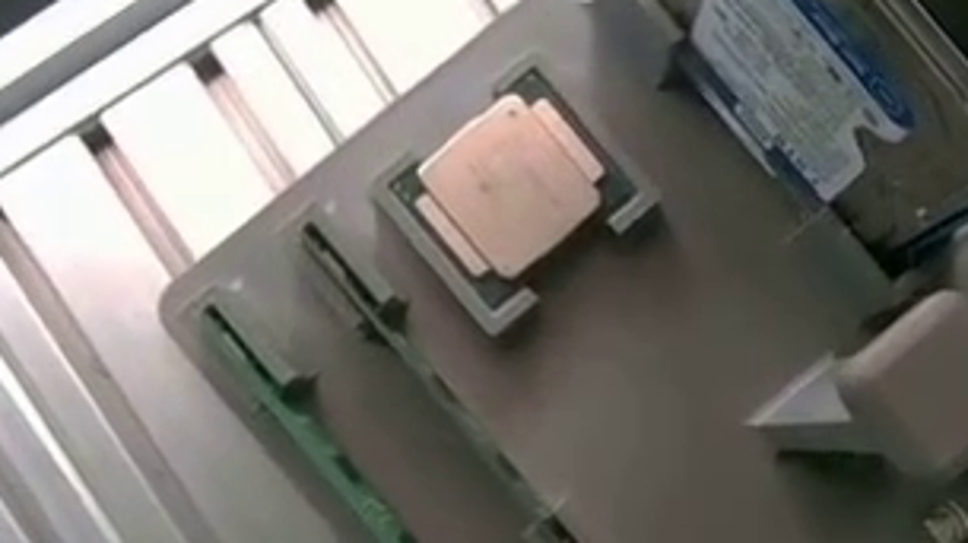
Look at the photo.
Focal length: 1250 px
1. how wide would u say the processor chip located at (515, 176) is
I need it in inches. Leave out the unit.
2.0
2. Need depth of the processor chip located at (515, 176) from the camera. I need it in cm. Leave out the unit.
36.0
